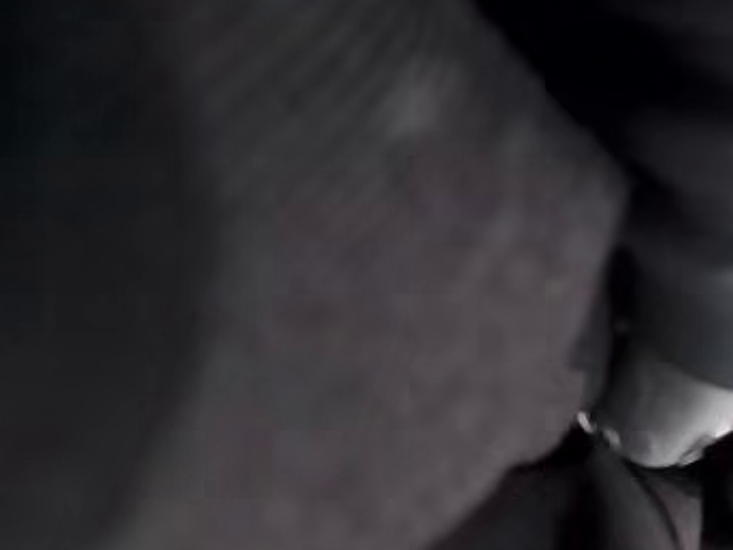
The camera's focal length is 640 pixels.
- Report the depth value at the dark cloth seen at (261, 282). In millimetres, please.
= 92
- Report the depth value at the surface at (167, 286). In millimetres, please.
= 87
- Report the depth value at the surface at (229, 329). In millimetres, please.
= 89
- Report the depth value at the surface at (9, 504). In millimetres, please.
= 77
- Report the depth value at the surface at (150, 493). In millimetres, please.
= 83
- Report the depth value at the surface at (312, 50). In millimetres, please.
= 96
